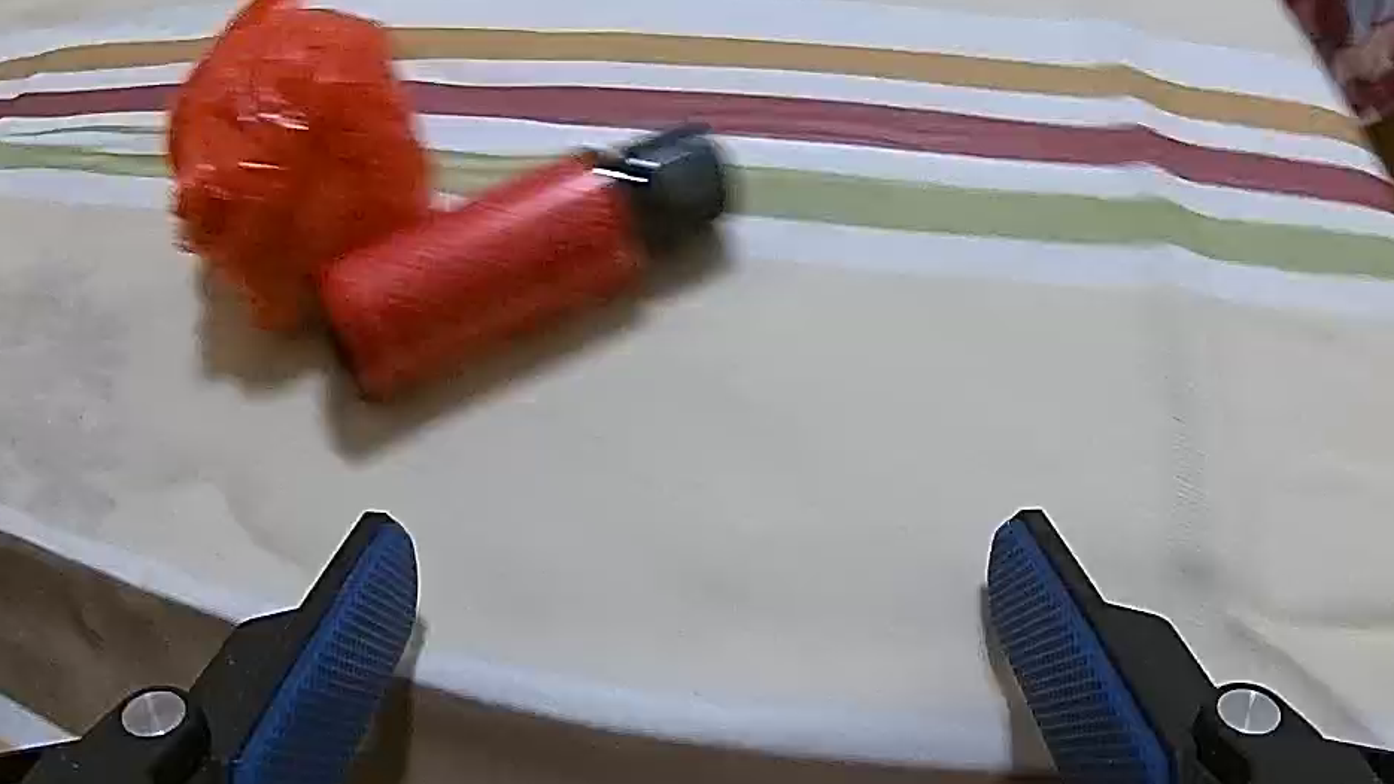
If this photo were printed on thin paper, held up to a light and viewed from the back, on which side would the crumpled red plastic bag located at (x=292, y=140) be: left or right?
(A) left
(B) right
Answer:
(B)
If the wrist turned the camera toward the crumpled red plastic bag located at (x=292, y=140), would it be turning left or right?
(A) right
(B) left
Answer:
(B)
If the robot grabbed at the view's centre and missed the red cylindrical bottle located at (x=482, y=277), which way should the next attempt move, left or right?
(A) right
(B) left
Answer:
(B)
